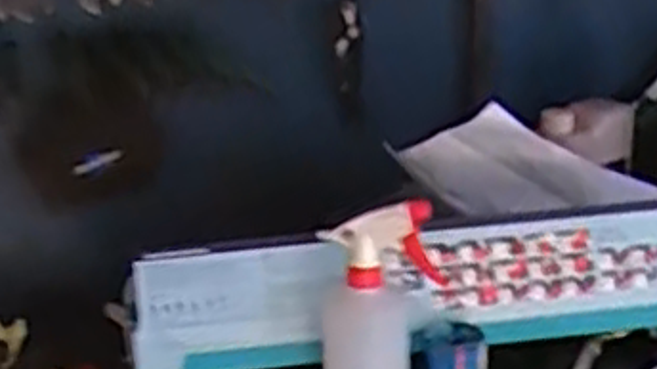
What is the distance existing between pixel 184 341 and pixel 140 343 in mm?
39

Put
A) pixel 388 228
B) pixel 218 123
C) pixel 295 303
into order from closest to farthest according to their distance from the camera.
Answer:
pixel 388 228, pixel 295 303, pixel 218 123

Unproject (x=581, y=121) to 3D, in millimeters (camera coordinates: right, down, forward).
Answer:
(282, -70, 1239)

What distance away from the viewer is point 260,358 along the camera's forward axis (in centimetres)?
98.4

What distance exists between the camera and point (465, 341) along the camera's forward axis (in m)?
0.951

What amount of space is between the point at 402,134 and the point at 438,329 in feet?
1.113

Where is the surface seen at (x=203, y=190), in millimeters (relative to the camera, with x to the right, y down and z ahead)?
(-133, 6, 1171)

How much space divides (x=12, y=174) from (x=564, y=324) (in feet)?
1.758

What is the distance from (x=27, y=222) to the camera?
43.14 inches

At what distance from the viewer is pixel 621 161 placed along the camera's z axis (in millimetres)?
1290

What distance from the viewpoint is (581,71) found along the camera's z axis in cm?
135.6

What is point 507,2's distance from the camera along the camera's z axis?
4.216 feet

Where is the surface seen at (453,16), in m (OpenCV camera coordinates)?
(0.141, -0.189, 1.254)

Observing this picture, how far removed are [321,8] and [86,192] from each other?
0.301m

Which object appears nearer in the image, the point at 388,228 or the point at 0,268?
the point at 388,228

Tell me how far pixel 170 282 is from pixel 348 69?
0.347 meters

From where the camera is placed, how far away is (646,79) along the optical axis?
139.2 cm

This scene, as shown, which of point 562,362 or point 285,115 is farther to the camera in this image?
point 285,115

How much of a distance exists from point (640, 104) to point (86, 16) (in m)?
0.681

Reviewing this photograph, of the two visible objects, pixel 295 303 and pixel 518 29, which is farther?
pixel 518 29

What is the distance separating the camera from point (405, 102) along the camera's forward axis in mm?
1248

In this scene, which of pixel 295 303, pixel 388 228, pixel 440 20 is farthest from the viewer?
pixel 440 20

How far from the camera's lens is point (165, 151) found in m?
1.116
